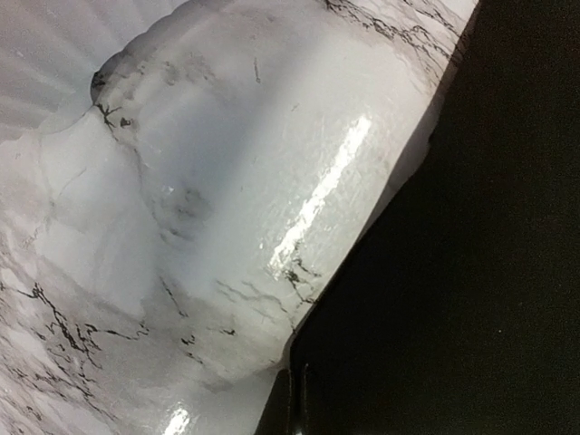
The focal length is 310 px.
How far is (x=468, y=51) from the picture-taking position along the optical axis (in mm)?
100

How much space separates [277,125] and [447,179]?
0.060 metres

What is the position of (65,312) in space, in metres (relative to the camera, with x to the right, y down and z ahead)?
(-0.079, 0.030, 0.081)

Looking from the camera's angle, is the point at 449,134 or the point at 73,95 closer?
the point at 73,95

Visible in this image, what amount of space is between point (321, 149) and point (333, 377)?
74 mm

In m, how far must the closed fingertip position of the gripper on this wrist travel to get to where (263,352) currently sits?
0.016

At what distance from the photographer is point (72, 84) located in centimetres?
7.1

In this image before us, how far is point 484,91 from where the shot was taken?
0.097 meters

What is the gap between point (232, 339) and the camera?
92 millimetres

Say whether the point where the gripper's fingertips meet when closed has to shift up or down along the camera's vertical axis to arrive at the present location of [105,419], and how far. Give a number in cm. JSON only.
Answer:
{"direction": "down", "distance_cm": 2.2}

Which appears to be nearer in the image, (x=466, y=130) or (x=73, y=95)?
(x=73, y=95)

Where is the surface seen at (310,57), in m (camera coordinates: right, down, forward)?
(0.005, -0.054, 0.090)

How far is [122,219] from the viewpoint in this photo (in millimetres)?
84

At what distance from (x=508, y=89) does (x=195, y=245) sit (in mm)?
131

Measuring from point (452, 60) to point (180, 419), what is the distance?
0.565 feet

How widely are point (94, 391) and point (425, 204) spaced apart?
13.7cm

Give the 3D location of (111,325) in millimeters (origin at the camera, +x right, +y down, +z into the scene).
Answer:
(-61, 34, 85)

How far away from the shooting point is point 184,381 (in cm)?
9.0

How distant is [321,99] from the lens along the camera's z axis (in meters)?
0.092

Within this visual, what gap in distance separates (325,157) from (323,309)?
4.8 cm

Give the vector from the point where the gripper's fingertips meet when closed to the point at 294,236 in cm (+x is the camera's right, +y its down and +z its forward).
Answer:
(-0.1, -4.9, 0.0)

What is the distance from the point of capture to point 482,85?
0.097 meters

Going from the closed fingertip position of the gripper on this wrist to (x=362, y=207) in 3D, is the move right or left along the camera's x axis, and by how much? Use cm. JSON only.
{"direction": "right", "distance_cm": 2.0}

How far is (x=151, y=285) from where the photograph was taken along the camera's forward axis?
0.086 meters
